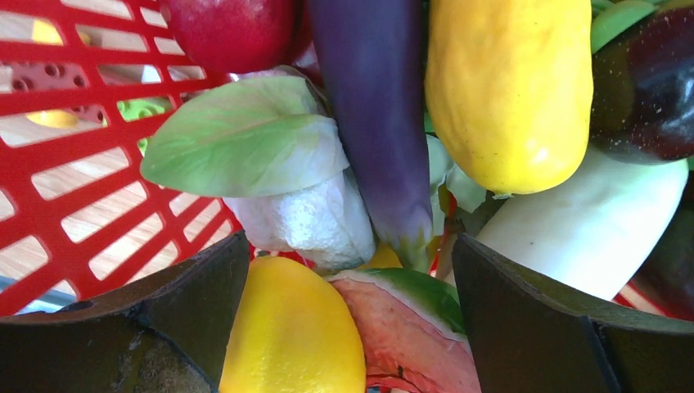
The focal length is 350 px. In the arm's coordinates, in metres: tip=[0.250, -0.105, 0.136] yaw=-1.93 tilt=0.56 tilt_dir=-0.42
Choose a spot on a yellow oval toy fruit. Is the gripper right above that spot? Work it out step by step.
Yellow oval toy fruit: at (509, 74)
Going straight down, the gripper lands at: (348, 224)
Error right in the image ~ 0.053 m
Error up in the image ~ 0.068 m
Image right, in the arm's axes = (cos(yaw), sin(yaw)) = (cos(-1.93), sin(-1.93)) = (-0.352, -0.936)
Image up, in the arm's axes = (-sin(yaw), cos(yaw)) = (0.936, -0.352)
Move = error right * image right + error up * image up = 0.053 * (-0.352, -0.936) + 0.068 * (0.936, -0.352) = (0.045, -0.074) m
Goal = tip + move = (0.250, -0.105) + (0.045, -0.074) = (0.295, -0.179) m
Length of the move = sqrt(0.045**2 + (-0.074)**2) = 0.087 m
Lined up (within 0.02 m)? 0.087 >= 0.02, so no
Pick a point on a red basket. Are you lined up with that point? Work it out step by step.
Red basket: at (32, 220)
Going straight down, the gripper lands at: (348, 224)
Error right in the image ~ -0.093 m
Error up in the image ~ 0.025 m
Image right, in the arm's axes = (cos(yaw), sin(yaw)) = (cos(-1.93), sin(-1.93)) = (-0.352, -0.936)
Image up, in the arm's axes = (-sin(yaw), cos(yaw)) = (0.936, -0.352)
Move = error right * image right + error up * image up = -0.093 * (-0.352, -0.936) + 0.025 * (0.936, -0.352) = (0.056, 0.078) m
Goal = tip + move = (0.250, -0.105) + (0.056, 0.078) = (0.306, -0.027) m
Length of the move = sqrt(0.056**2 + 0.078**2) = 0.096 m
Lined up (within 0.02 m)? 0.096 >= 0.02, so no
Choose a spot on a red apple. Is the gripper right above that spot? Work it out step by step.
Red apple: at (232, 33)
Going straight down, the gripper lands at: (348, 224)
Error right in the image ~ -0.055 m
Error up in the image ~ 0.085 m
Image right, in the arm's axes = (cos(yaw), sin(yaw)) = (cos(-1.93), sin(-1.93)) = (-0.352, -0.936)
Image up, in the arm's axes = (-sin(yaw), cos(yaw)) = (0.936, -0.352)
Move = error right * image right + error up * image up = -0.055 * (-0.352, -0.936) + 0.085 * (0.936, -0.352) = (0.099, 0.022) m
Goal = tip + move = (0.250, -0.105) + (0.099, 0.022) = (0.349, -0.083) m
Length of the move = sqrt(0.099**2 + 0.022**2) = 0.101 m
Lined up (within 0.02 m)? 0.101 >= 0.02, so no
